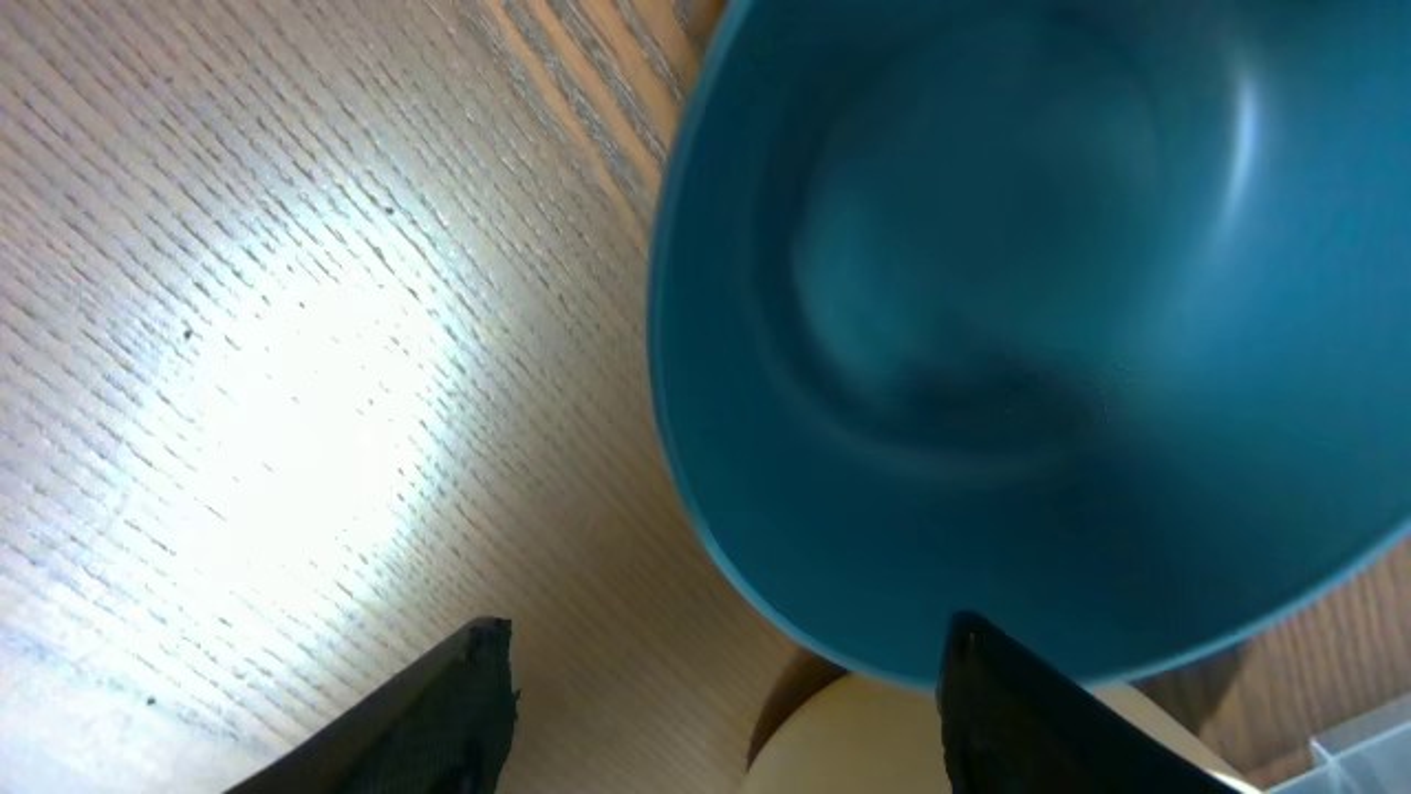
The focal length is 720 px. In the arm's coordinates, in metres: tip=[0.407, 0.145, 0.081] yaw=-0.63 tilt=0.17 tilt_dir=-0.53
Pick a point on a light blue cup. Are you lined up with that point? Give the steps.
Light blue cup: at (1030, 331)
Going straight down, the gripper lands at: (680, 541)
Error right in the image ≈ 0.099 m
Error up in the image ≈ 0.008 m
Image right, in the arm's axes = (cos(yaw), sin(yaw)) = (cos(-0.63), sin(-0.63)) = (0.808, -0.589)
Image up, in the arm's axes = (-sin(yaw), cos(yaw)) = (0.589, 0.808)
Move = error right × image right + error up × image up = 0.099 × (0.808, -0.589) + 0.008 × (0.589, 0.808) = (0.085, -0.052) m
New position = tip + move = (0.407, 0.145) + (0.085, -0.052) = (0.492, 0.093) m
Distance to move = √(0.085² + (-0.052)²) = 0.100 m
Lined up (within 0.02 m)? 0.100 ≥ 0.02, so no
